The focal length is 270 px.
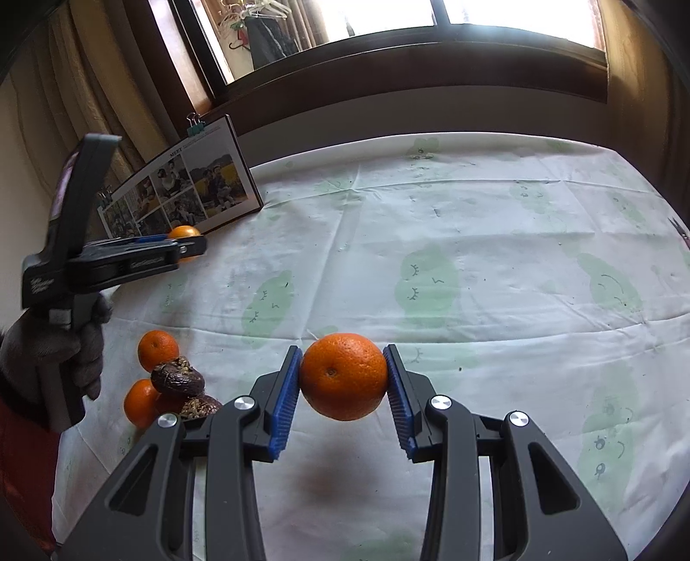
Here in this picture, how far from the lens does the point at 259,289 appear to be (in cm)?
22.4

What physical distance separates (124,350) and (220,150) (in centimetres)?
28.0

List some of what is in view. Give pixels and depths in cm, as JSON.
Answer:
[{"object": "white cloth", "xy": [431, 242], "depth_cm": 20.2}]

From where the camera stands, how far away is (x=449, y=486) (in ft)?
0.137

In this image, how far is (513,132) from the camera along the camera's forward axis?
457 millimetres

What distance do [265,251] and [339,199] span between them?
0.324 ft

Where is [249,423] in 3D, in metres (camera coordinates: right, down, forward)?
(-0.028, 0.041, 0.067)

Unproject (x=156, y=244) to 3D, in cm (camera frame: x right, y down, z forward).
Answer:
(-13.4, -2.9, 15.5)

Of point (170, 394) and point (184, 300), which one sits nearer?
point (170, 394)

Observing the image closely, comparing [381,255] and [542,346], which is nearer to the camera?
[542,346]

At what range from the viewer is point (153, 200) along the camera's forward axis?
0.311 metres

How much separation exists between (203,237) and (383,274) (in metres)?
0.170

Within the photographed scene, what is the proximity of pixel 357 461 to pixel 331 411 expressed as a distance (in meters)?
0.045

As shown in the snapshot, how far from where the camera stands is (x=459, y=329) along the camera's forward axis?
0.147 meters

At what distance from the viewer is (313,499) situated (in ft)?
0.337

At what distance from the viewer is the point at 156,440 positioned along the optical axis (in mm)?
50

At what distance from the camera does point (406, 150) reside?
0.316 metres
